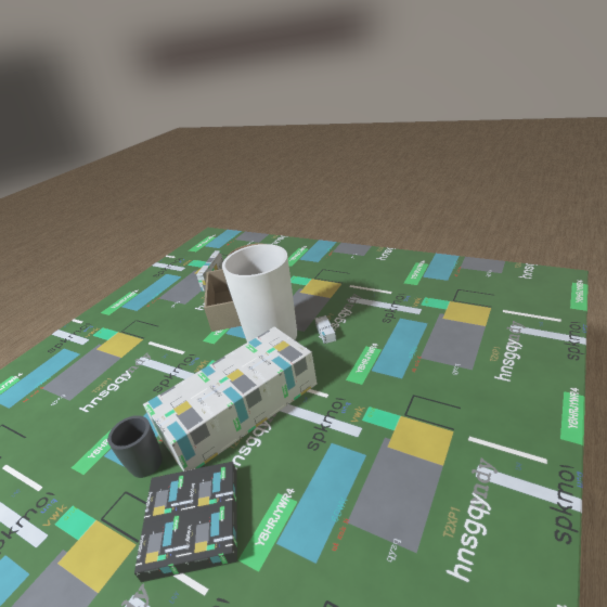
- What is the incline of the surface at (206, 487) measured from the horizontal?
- 0 degrees.
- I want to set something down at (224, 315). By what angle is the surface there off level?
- 90 degrees.
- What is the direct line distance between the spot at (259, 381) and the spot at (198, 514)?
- 0.177 m.
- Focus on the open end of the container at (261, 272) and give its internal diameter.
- 0.097 m.
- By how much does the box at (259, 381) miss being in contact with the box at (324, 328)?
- 0.072 m.
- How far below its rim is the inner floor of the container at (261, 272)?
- 0.156 m.
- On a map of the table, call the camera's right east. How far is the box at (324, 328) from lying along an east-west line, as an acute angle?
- 76 degrees.
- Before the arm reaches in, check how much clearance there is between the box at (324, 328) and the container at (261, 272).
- 0.035 m.
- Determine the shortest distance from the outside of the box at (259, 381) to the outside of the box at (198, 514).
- 0.007 m.
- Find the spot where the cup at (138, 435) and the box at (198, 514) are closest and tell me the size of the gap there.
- 0.021 m.
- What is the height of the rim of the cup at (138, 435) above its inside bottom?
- 0.065 m.
